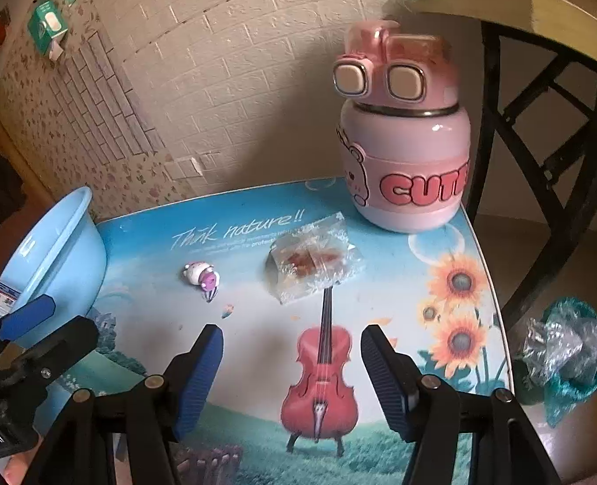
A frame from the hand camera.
Which object has the greater depth, pixel column 413, row 69 or pixel column 256, row 283? Comparing pixel column 256, row 283 and pixel column 413, row 69, the more distant object is pixel column 256, row 283.
Which object has the greater depth, pixel column 266, row 375 or pixel column 411, row 73? Comparing pixel column 411, row 73 and pixel column 266, row 375, the more distant object is pixel column 266, row 375.
Which object has the greater depth, pixel column 468, row 361 or pixel column 463, row 226? Comparing pixel column 463, row 226 and pixel column 468, row 361, the more distant object is pixel column 463, row 226.
Tell me the distance between pixel column 468, row 361 and pixel column 413, row 69. (in metres) The segment joining pixel column 468, row 361 and pixel column 413, row 69 has a length of 0.170m.
How much distance separates the camera from pixel column 321, row 399? (in metres) Looking through the camera, pixel column 321, row 399 is about 0.138m away.
